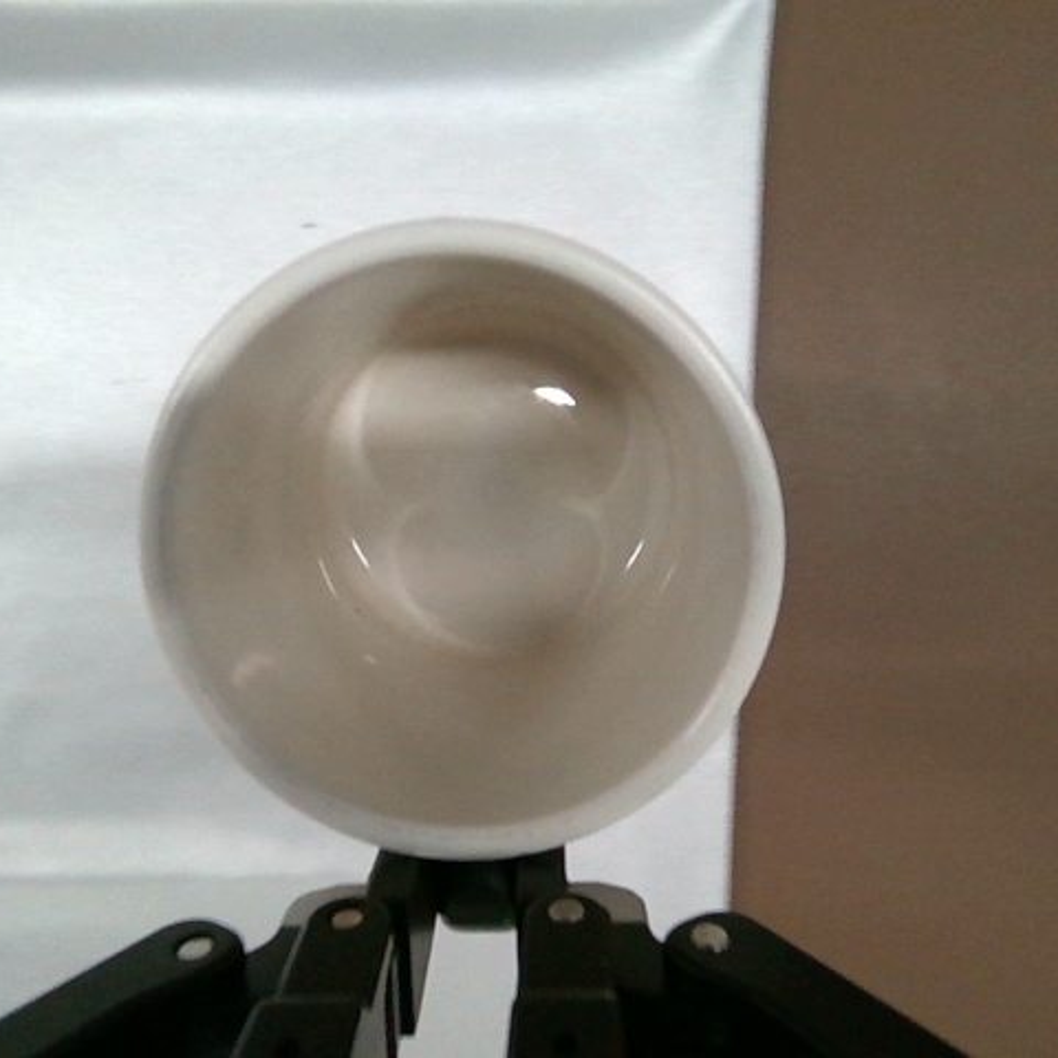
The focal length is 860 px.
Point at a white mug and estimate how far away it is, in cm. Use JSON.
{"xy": [463, 516], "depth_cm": 20.2}
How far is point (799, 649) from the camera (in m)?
0.32
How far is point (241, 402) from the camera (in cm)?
15.0
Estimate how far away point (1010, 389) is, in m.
0.30
